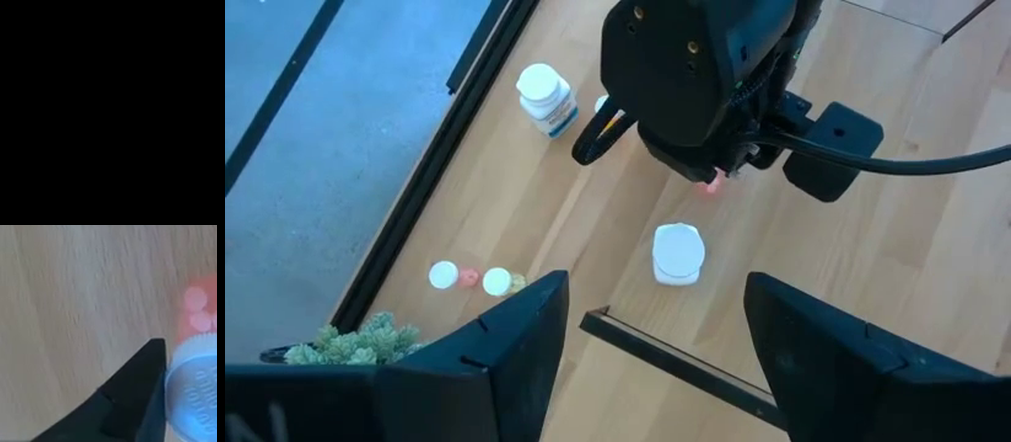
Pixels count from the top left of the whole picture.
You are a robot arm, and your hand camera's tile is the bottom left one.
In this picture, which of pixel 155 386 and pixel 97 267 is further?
pixel 97 267

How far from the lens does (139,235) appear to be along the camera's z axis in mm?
148

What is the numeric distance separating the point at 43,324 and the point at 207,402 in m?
0.10

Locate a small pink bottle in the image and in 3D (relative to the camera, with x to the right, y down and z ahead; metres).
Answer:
(216, 391), at (0.025, 0.013, 0.089)

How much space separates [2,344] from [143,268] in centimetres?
7.1

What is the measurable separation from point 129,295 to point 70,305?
2.6 centimetres

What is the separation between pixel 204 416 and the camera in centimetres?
9.1

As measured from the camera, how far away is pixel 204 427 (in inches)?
3.59

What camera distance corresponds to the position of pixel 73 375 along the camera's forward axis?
0.565 feet

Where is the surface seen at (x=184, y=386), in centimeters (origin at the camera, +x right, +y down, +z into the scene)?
(1.8, 1.2, 9.0)

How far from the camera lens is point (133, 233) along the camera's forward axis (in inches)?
5.85

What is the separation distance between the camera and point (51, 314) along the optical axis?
0.17m

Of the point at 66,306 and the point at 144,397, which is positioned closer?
the point at 144,397

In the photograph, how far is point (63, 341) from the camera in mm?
170

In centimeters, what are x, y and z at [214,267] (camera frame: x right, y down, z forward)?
(3.9, -2.5, 14.1)

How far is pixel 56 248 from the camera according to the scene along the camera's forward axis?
0.527 ft

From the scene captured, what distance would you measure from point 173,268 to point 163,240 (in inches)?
0.44

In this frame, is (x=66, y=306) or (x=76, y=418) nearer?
(x=76, y=418)
